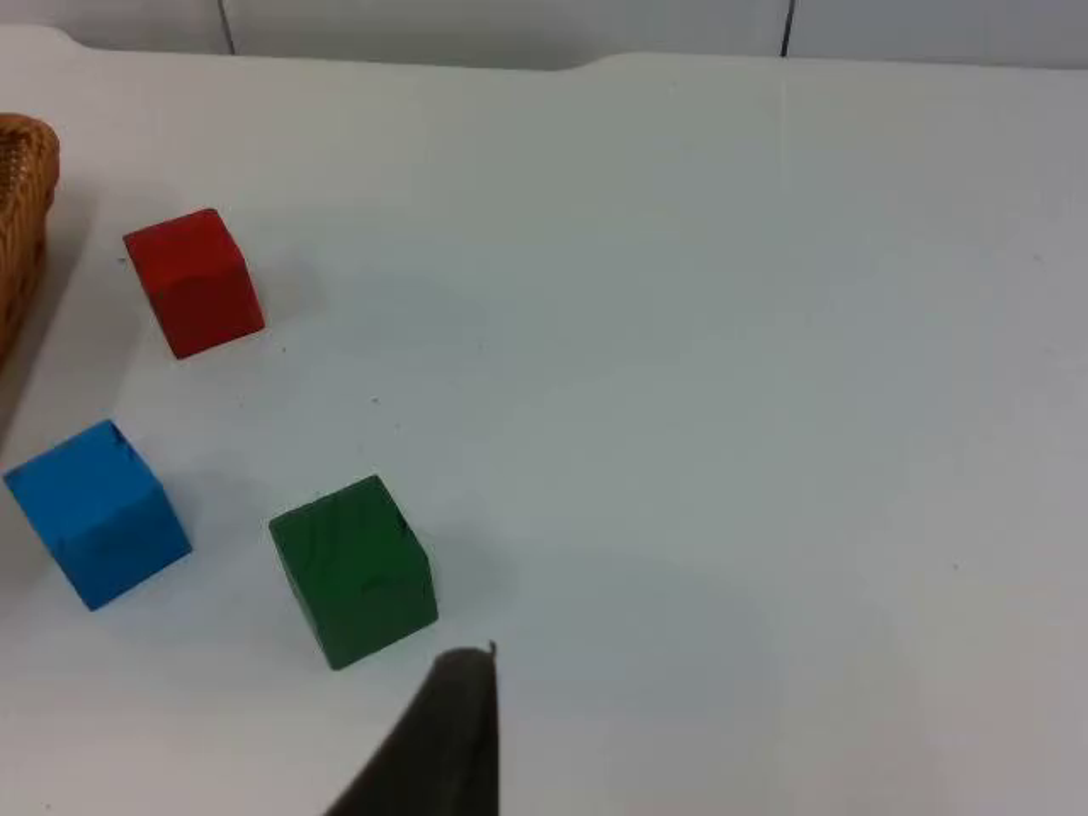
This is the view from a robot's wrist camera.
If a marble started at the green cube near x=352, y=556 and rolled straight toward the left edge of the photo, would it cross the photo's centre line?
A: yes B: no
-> B
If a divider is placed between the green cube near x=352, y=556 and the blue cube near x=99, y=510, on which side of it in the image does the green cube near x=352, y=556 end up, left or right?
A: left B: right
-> B
